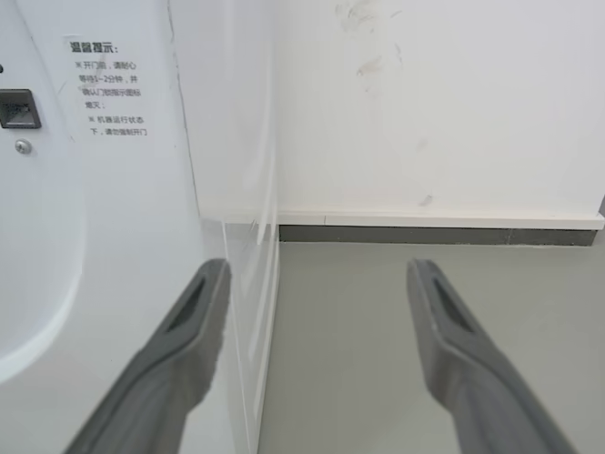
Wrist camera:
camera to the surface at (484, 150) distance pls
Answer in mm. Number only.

886

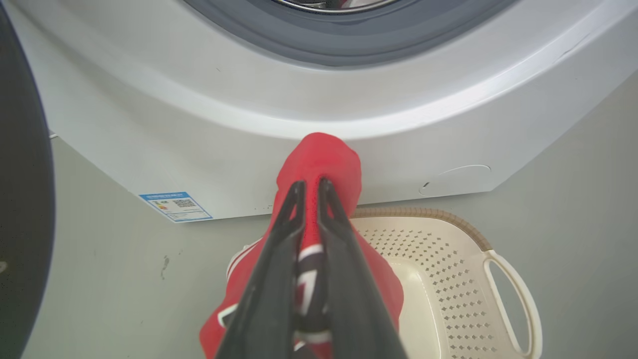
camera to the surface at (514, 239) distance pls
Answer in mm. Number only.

449

